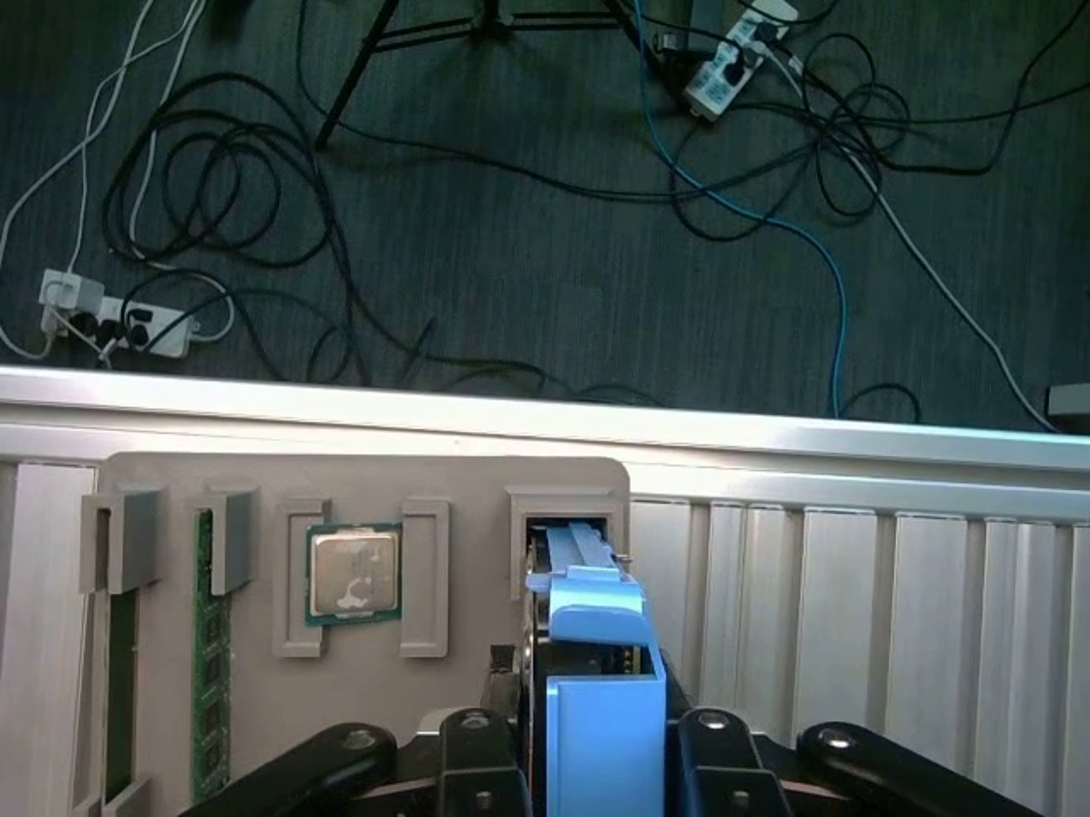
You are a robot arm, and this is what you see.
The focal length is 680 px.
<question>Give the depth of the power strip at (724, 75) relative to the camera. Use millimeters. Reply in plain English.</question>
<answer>Seen from the camera, the power strip at (724, 75) lies at a depth of 1128 mm.</answer>
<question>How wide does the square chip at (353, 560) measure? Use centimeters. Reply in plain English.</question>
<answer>The estimated width of the square chip at (353, 560) is 3.3 cm.</answer>
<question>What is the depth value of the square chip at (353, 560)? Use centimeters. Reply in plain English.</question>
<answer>Along the camera's viewing axis, the square chip at (353, 560) is 25.5 cm out.</answer>
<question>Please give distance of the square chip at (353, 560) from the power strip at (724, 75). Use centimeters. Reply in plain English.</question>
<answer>The distance separating the square chip at (353, 560) and the power strip at (724, 75) is roughly 114.1 cm.</answer>
